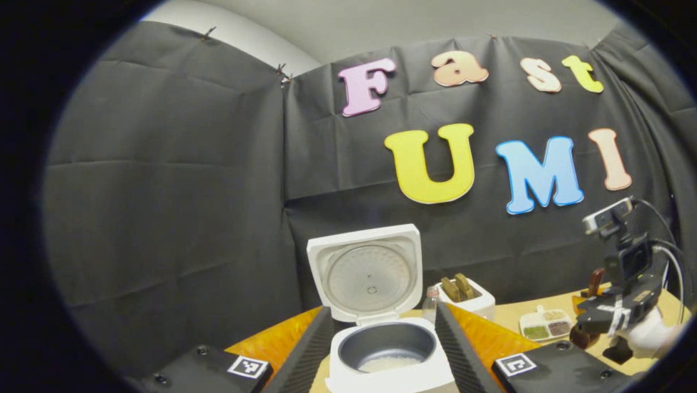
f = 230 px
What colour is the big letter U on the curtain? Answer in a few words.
It's yellow.
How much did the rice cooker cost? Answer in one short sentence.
The photo doesn't show what the rice cooker cost, so I can't tell.
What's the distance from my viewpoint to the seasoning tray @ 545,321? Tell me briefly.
Around 0.383m.
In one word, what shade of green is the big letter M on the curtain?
Blue.
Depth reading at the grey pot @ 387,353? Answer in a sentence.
The grey pot @ 387,353 sits about 0.488m away.
